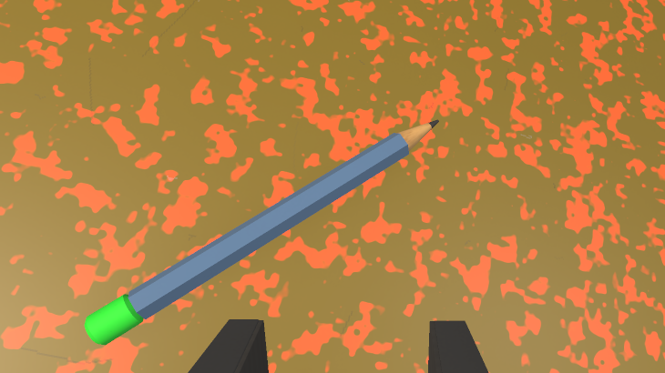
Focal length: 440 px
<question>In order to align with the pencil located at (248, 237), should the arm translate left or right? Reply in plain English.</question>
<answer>To reach the pencil located at (248, 237), the hand has to go left.</answer>
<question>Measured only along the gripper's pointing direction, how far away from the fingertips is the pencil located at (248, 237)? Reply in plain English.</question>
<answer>Counting only the direction the gripper points, the pencil located at (248, 237) is ahead of the jaw tips by 1.9 centimeters.</answer>
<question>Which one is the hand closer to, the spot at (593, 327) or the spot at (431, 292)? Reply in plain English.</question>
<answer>In the comparison of the spot at (593, 327) and the spot at (431, 292), the gripper's nearest is the spot at (431, 292).</answer>
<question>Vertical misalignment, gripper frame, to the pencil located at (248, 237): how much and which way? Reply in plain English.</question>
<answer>In the end effector frame, the vertical misalignment between the approach axis and the pencil located at (248, 237) is 2.2 centimeters up.</answer>
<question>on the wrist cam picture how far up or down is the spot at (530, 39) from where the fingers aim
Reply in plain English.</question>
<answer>To line the gripper up with the spot at (530, 39) in its own frame, it must move 7.2 centimeters up.</answer>
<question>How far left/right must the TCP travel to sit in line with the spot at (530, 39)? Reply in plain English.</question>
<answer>Measured left/right from the fingertips, the spot at (530, 39) sits 6.1 centimeters right.</answer>
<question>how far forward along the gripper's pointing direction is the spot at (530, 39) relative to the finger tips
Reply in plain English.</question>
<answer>Only counting the approach direction, the spot at (530, 39) is forward of the fingertip plane by 8.5 centimeters.</answer>
